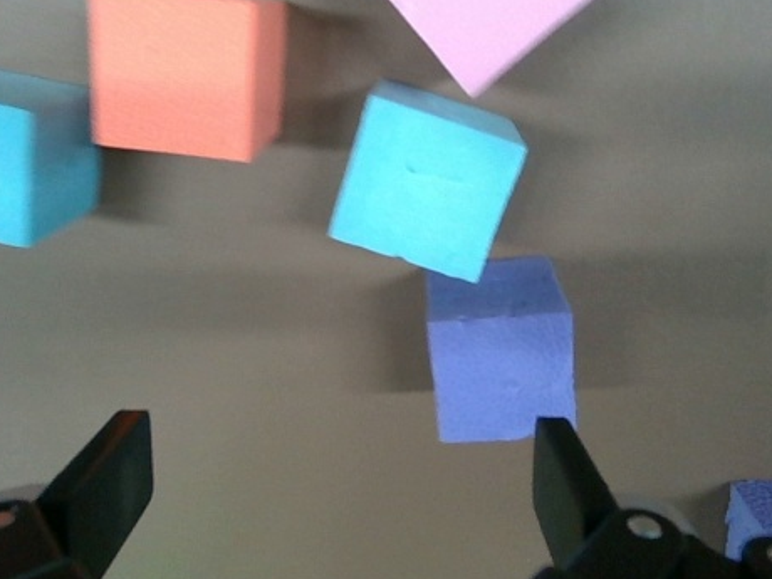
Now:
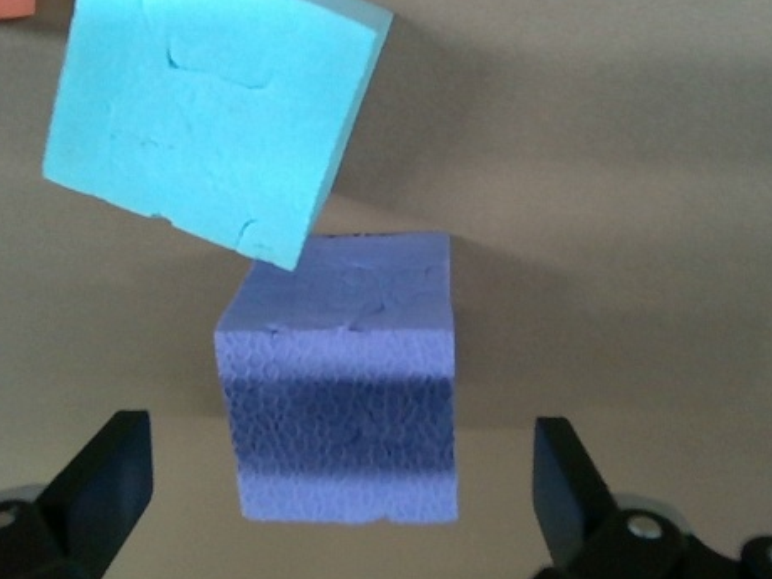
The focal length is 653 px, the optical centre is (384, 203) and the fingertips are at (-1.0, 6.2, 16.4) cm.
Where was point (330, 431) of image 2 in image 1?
[497, 380]
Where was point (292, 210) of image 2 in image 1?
[475, 247]
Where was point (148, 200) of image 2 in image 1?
[392, 247]
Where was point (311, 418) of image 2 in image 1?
[486, 372]
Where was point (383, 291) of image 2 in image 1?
[520, 292]
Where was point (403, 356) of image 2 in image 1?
[542, 330]
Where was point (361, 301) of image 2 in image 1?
[509, 299]
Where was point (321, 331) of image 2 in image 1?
[492, 318]
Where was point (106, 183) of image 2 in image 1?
[367, 238]
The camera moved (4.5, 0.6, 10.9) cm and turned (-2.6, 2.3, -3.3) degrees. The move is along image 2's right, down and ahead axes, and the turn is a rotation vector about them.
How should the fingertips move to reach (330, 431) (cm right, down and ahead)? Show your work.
Same point in image 1: (497, 380)
Lens distortion: small
Corrected for the turn = (497, 380) rotated by (2.6, -2.3, 3.3) degrees = (460, 353)
Disparity in x = 460 - 330 = 130 px
Pixels from centre = 460 - 384 = 76 px
Depth = (focal length * move right - pixels from centre * move ahead) / disparity = (653 * 4.5 - 76 * 10.9) / 130 = (2938.5 - 828.4) / 130 = 2110.1 / 130 = 16.2 cm
Right of the camera = (x - centre x) * depth / focal length = (330 - 384) * 16.2 / 653 = -1.3 cm
Down from the camera = (y - centre y) * depth / focal length = (431 - 203) * 16.2 / 653 = 5.7 cm
From the fingertips = (right, down, depth) - fingertips = (-1.3, 5.7, 16.2) - (-1.0, 6.2, 16.4) = (-0.3, -0.5, -0.2) cm
Between the fingers? yes
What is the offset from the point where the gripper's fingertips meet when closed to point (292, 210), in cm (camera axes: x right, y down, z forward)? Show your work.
Same point in image 1: (475, 247)
Lens distortion: small
Corrected for the turn = (475, 247) rotated by (2.6, -2.3, 3.3) degrees = (446, 222)
Disparity in x = 446 - 292 = 154 px
Pixels from centre = 446 - 384 = 62 px
Depth = (focal length * move right - pixels from centre * move ahead) / disparity = (653 * 4.5 - 62 * 10.9) / 154 = (2938.5 - 675.8) / 154 = 2262.7 / 154 = 14.7 cm
Right of the camera = (x - centre x) * depth / focal length = (292 - 384) * 14.7 / 653 = -2.1 cm
Down from the camera = (y - centre y) * depth / focal length = (210 - 203) * 14.7 / 653 = 0.2 cm
From the fingertips = (right, down, depth) - fingertips = (-2.1, 0.2, 14.7) - (-1.0, 6.2, 16.4) = (-1.1, -6.0, -1.7) cm
Between the fingers? no
